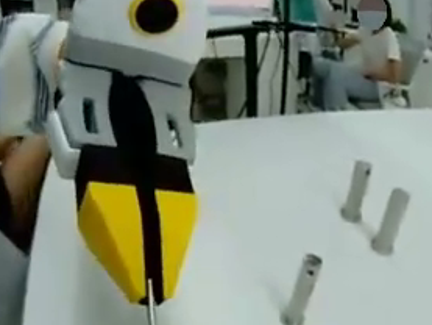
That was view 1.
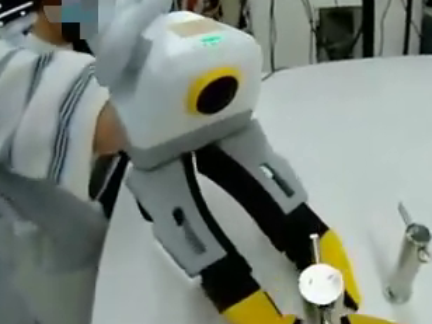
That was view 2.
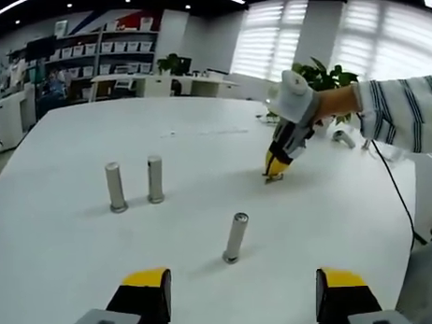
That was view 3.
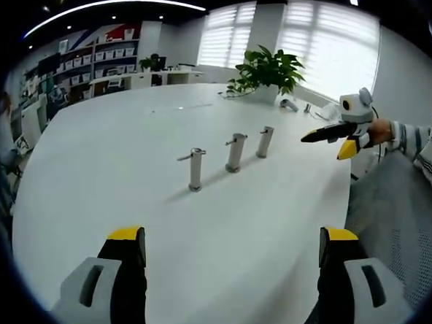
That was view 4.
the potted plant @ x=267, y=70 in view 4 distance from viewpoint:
712mm
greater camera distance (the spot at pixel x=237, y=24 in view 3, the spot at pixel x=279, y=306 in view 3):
the spot at pixel x=237, y=24 in view 3
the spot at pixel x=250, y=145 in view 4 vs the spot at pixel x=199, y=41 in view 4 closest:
the spot at pixel x=250, y=145 in view 4
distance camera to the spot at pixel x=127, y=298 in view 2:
203mm
